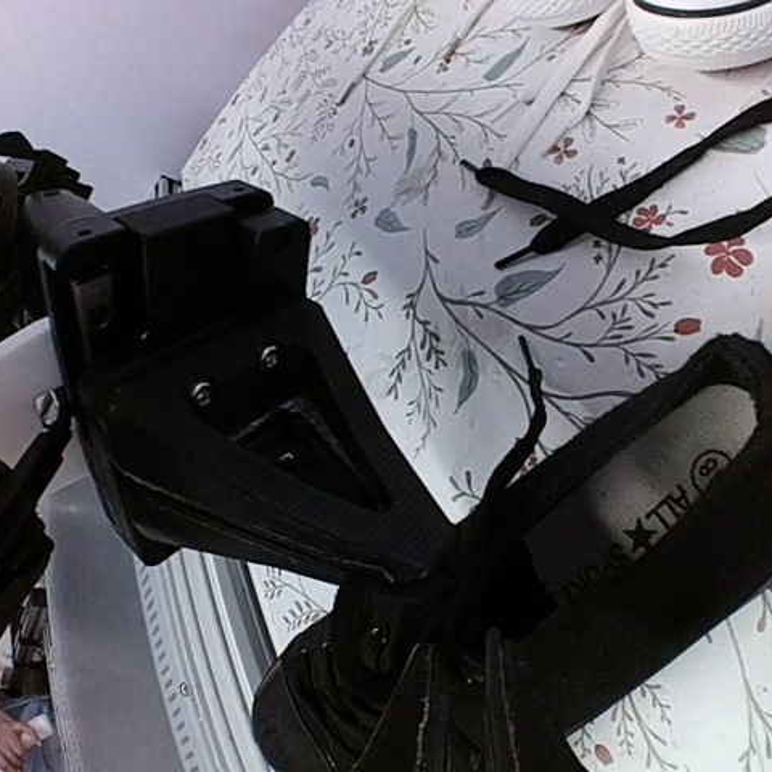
<question>From the camera's view, to sweep the printed insole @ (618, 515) away from the gripper, do you sweep to the left?</question>
<answer>no</answer>
<question>If the gripper moved sideways into the printed insole, which side of the gripper, right or left, would lead into the contact, as the camera sees it?</question>
<answer>right</answer>
<question>Does the shoe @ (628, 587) fall inside the left half of the frame?</question>
<answer>no</answer>
